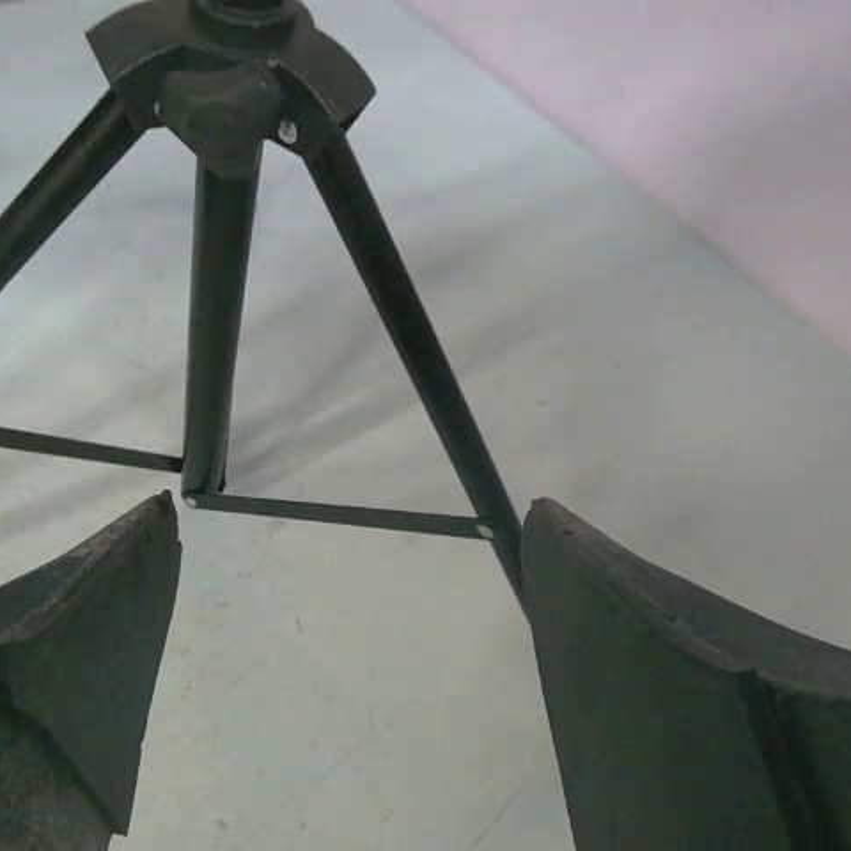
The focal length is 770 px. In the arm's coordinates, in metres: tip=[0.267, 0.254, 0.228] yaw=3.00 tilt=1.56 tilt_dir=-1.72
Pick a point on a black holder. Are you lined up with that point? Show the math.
Black holder: at (227, 71)
Where the gripper would land if it went straight down: (256, 780)
Gap right in the picture ~ -0.035 m
Gap up in the picture ~ 0.095 m
Picture right, in the arm's axes = (cos(yaw), sin(yaw)) = (cos(3.00), sin(3.00)) = (-0.990, 0.141)
Picture up, in the arm's axes = (-sin(yaw), cos(yaw)) = (-0.141, -0.990)
Move = gap right * picture right + gap up * picture up = -0.035 * (-0.990, 0.141) + 0.095 * (-0.141, -0.990) = (0.021, -0.099) m
Target = tip + move = (0.267, 0.254) + (0.021, -0.099) = (0.288, 0.155) m
Distance to move = sqrt(0.021**2 + (-0.099)**2) = 0.101 m
Lined up (within 0.02 m)? 0.101 >= 0.02, so no
